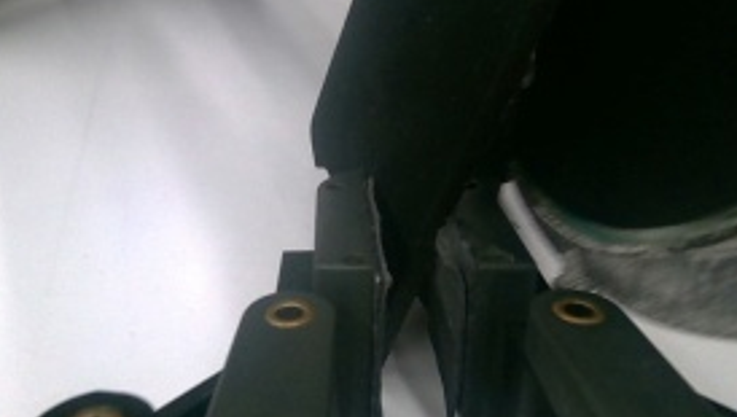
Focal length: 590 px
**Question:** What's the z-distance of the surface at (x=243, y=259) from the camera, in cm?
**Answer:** I'd say 15 cm.

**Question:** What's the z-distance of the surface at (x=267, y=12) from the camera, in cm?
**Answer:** I'd say 20 cm.

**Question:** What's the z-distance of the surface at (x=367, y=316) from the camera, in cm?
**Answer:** I'd say 8 cm.

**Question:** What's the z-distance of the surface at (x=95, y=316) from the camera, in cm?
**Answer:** I'd say 14 cm.

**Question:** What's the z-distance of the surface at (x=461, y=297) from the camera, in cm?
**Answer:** I'd say 8 cm.

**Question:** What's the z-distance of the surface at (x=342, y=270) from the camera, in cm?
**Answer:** I'd say 8 cm.

